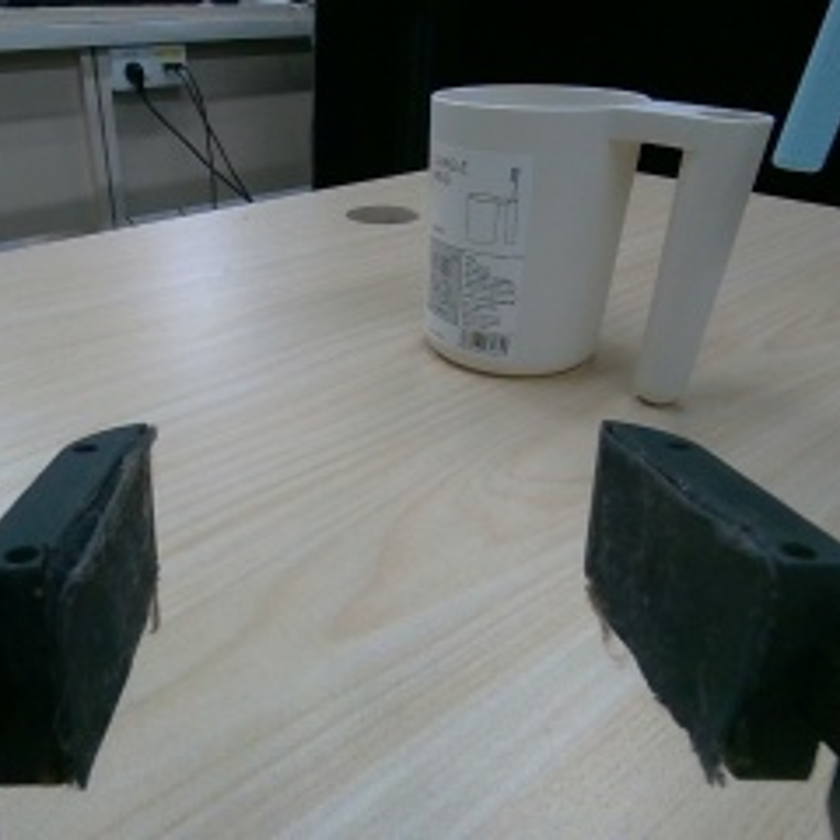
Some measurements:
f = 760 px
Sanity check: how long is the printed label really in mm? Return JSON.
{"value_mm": 72}

